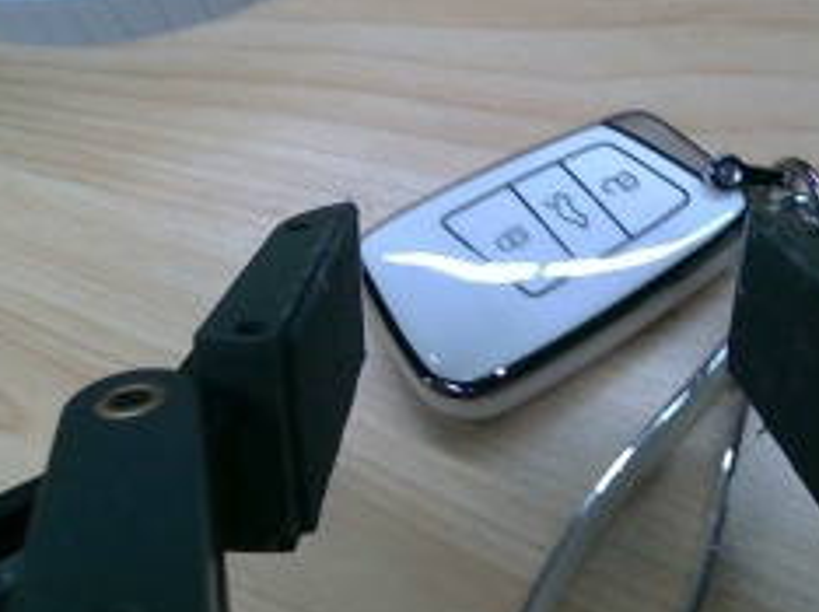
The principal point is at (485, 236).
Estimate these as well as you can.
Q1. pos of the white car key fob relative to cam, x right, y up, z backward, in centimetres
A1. (1.1, -0.3, -12.9)

